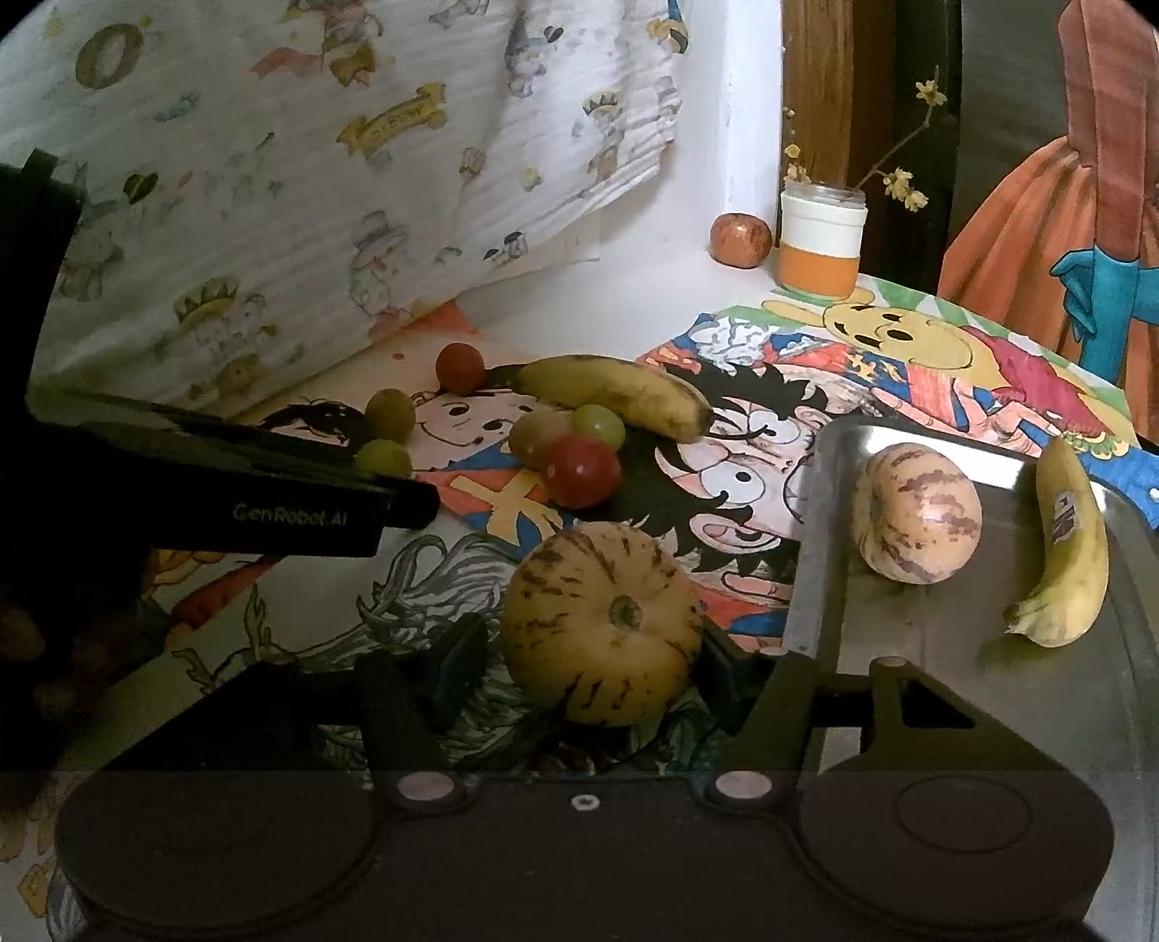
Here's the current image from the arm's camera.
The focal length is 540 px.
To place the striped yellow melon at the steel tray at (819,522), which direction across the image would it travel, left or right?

right

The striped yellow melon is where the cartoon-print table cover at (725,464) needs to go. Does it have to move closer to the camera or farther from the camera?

closer

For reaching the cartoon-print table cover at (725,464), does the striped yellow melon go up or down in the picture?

up

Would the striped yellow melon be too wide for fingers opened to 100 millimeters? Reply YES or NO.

NO

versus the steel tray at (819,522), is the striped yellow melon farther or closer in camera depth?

closer

